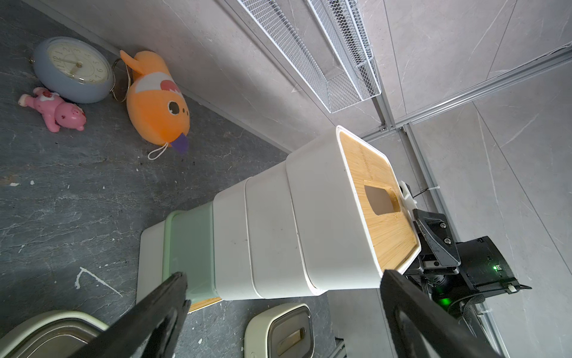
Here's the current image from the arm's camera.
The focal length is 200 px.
Estimate the vertical offset, in the gripper's frame, from the end-effector axis to the pink toy at (62,112). Give it in inches. Roughly is fine. Reply in plain English.
Answer: Measured in the wrist cam image, the pink toy at (62,112)'s vertical distance from the end effector's aim line is 1 in up.
How far ahead of your fingertips is the clock, counting only the way the gripper faces? Give it in inches. Roughly is fine. Reply in plain English.
Answer: For the fingertips to be even with the clock, the arm must advance 10 in.
The distance from the gripper fingertips to the orange fish toy at (158,108) is what? Give it in inches. Roughly is fine. Reply in plain English.
Answer: The orange fish toy at (158,108) is located 14 in from the end effector's fingertips.
Gripper-to-clock alignment offset, please. Give it in inches. Roughly is fine. Reply in plain English.
Answer: In its own frame, the gripper should go toward the clock by 12 in to the left and 3 in up.
how much left or right till im lined up with the pink toy at (62,112)
Give it in inches. Roughly is fine. Reply in plain English.
Answer: To be in line with the pink toy at (62,112), the fingertips should slide 13 in to the left.
Along the tool's pointing axis, how far past the tip is the pink toy at (62,112)? Give it in inches. Roughly is fine. Reply in plain English.
Answer: The along-axis distance from the fingertips to the pink toy at (62,112) works out to 9 in.
